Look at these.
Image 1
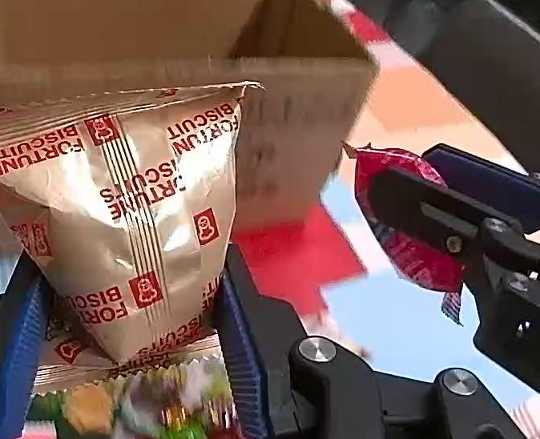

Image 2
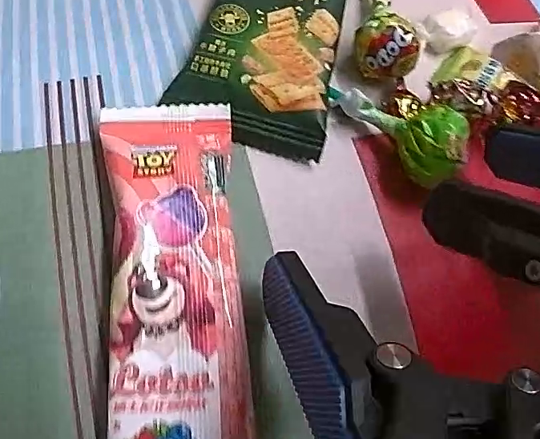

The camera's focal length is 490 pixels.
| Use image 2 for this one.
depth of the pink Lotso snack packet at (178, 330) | 0.117 meters |
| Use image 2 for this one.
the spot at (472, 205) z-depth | 0.120 meters |
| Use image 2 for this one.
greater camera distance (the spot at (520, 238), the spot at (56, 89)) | the spot at (56, 89) |
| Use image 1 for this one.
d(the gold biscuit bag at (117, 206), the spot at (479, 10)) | 0.792 meters |
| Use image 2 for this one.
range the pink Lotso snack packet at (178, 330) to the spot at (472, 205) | 0.079 meters |
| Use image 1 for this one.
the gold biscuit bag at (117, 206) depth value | 0.095 meters |
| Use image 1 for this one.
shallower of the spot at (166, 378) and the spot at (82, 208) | the spot at (82, 208) |
